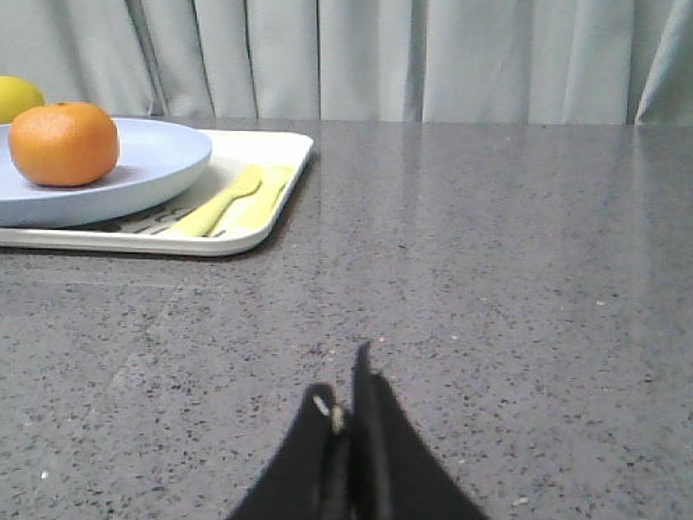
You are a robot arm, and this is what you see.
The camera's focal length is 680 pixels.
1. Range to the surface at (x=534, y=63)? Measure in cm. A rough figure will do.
Approximately 73 cm.
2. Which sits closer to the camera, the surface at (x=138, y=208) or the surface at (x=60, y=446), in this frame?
Should be the surface at (x=60, y=446).
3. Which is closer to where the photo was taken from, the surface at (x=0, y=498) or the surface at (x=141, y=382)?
The surface at (x=0, y=498), by the look of it.
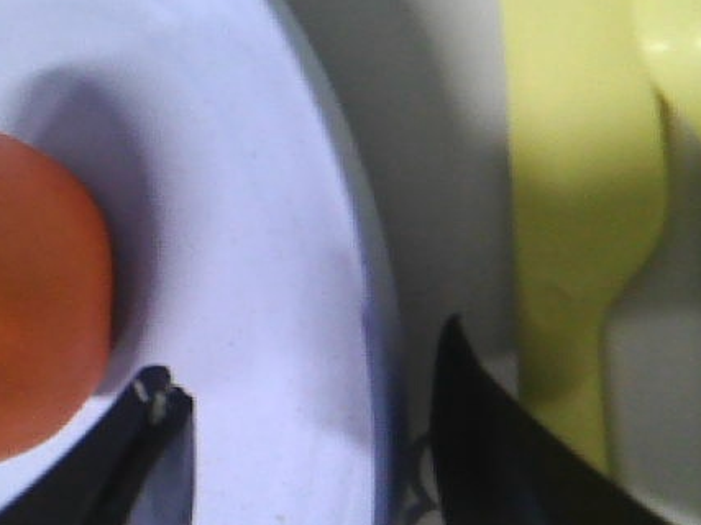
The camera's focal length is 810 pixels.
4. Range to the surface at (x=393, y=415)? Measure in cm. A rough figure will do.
Approximately 11 cm.
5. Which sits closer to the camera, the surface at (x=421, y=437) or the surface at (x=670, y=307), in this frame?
Should be the surface at (x=670, y=307).
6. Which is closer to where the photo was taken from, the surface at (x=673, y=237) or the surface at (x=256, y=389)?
The surface at (x=673, y=237), by the look of it.
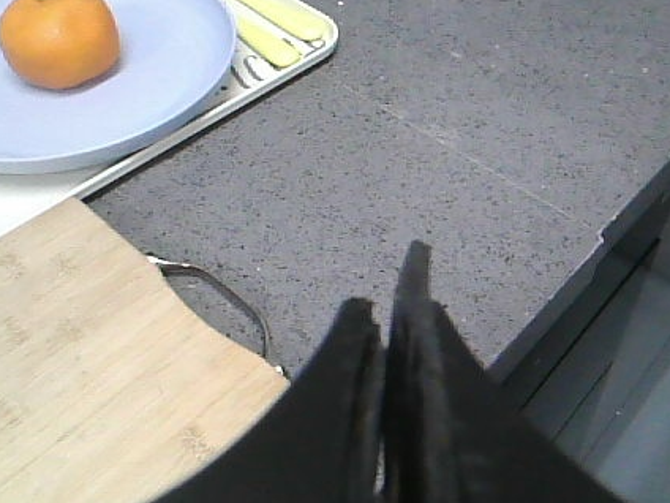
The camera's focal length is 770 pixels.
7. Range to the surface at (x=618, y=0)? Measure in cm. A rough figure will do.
Approximately 61 cm.
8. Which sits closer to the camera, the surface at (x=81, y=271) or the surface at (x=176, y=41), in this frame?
Should be the surface at (x=81, y=271).
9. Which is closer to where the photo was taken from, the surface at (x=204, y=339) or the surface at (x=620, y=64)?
The surface at (x=204, y=339), by the look of it.
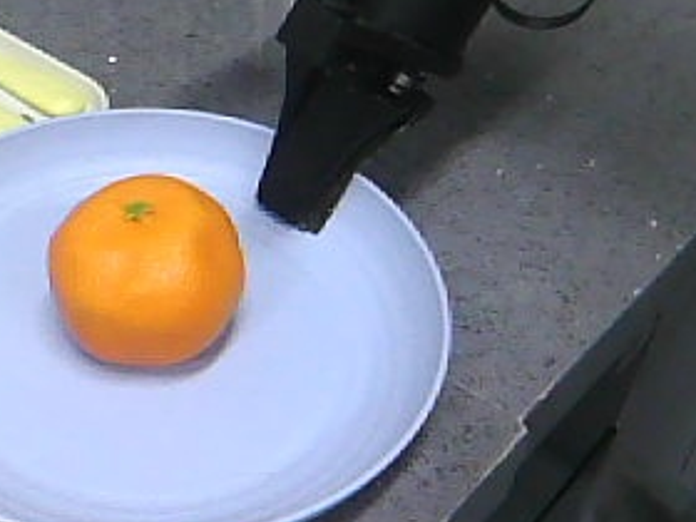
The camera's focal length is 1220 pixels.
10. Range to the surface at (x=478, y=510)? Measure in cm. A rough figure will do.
Approximately 46 cm.
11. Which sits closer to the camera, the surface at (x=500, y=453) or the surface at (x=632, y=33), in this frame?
Should be the surface at (x=500, y=453).
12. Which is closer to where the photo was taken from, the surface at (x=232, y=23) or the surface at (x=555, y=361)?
The surface at (x=555, y=361), by the look of it.
